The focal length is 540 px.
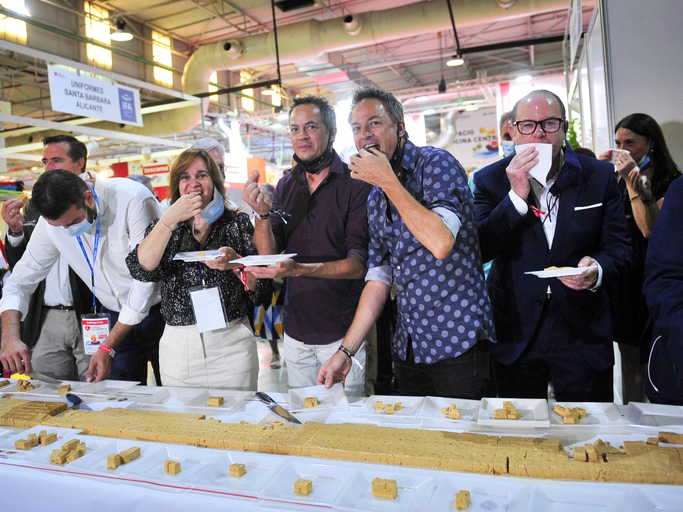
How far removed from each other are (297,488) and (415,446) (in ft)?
0.97

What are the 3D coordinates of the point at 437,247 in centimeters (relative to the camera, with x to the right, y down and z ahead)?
(27, -2, 151)

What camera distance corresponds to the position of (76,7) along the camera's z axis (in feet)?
29.3

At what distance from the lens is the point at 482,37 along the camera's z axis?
11.3m

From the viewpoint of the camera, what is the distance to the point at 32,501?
1.22m

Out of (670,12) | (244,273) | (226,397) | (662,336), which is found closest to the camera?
(662,336)

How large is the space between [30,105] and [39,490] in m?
12.2

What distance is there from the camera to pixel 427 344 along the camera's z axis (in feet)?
5.67

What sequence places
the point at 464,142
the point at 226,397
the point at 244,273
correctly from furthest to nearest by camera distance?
the point at 464,142, the point at 244,273, the point at 226,397

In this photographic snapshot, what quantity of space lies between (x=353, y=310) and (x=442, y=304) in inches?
22.2

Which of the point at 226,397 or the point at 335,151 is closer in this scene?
the point at 226,397

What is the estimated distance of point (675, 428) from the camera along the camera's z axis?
1.25 meters

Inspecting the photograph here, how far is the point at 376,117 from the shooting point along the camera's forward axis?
1730mm

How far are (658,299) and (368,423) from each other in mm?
795

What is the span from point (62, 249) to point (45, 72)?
967 cm

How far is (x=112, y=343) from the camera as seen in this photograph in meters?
2.19

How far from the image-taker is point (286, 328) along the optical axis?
226 centimetres

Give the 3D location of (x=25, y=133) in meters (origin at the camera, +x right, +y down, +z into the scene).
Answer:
(-5.71, -2.22, 9.75)

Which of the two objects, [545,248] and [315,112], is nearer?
[545,248]

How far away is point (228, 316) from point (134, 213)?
72 cm

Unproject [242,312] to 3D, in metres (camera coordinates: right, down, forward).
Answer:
(-0.40, 0.23, 2.18)

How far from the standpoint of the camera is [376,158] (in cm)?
157

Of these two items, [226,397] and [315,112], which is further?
[315,112]
